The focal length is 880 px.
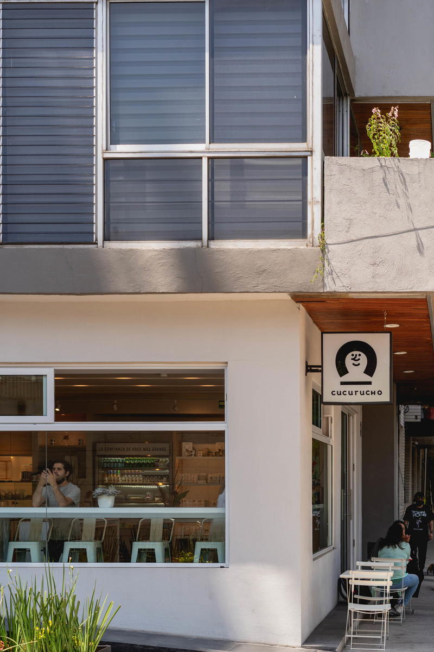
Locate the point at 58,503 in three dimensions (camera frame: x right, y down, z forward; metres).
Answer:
(-1.56, 1.75, 8.66)

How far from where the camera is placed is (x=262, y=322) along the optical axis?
856 centimetres

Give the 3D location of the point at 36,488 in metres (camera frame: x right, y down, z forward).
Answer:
(-1.79, 1.60, 8.67)

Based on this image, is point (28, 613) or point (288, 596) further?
point (288, 596)

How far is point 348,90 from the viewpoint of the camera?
1127 cm

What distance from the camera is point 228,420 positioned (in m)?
8.58

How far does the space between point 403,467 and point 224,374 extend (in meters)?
16.6

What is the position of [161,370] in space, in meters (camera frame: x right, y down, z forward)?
(-0.55, 0.44, 8.70)

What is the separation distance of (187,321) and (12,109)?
265 cm

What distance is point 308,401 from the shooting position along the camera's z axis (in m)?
9.16

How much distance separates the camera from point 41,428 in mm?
8664

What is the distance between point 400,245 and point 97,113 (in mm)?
3096

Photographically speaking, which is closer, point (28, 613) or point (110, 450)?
point (28, 613)

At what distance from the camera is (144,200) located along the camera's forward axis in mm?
8328

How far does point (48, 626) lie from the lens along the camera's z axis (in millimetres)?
5453

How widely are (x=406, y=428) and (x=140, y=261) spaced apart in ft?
62.9

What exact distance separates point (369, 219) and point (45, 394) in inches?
141

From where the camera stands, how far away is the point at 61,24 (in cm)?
843

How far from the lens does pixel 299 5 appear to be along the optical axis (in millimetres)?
8273

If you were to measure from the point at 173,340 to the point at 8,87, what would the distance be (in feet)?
9.54
